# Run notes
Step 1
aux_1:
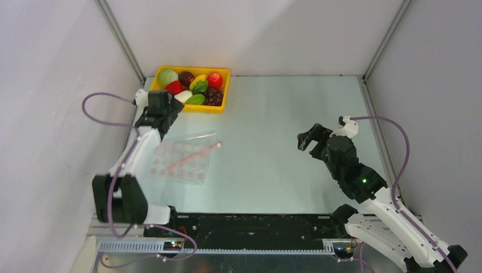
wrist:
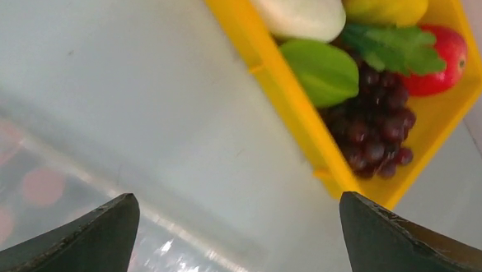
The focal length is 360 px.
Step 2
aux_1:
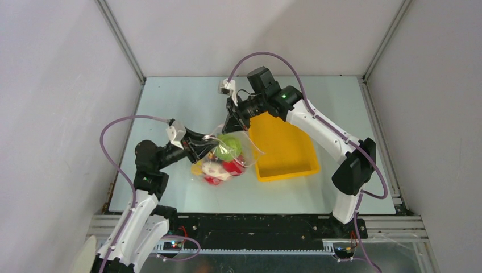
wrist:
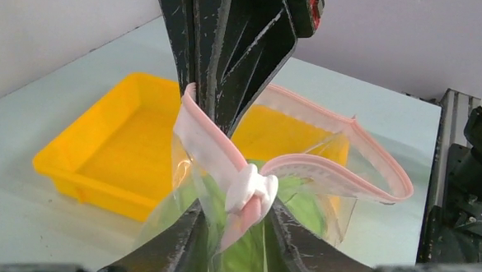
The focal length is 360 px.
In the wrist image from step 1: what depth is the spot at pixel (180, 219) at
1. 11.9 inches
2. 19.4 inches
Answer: 1
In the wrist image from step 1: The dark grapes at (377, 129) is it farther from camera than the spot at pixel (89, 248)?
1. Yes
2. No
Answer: 1
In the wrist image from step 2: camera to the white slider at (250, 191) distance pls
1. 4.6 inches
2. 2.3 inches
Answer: 1
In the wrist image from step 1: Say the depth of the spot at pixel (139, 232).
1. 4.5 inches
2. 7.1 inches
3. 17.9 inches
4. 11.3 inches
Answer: 4
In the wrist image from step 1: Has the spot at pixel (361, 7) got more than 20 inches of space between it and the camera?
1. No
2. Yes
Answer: 1
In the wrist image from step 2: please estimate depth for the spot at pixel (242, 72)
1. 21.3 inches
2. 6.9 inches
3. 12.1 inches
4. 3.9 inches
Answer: 2
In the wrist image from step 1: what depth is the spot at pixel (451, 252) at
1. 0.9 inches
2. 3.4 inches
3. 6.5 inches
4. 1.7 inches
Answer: 2
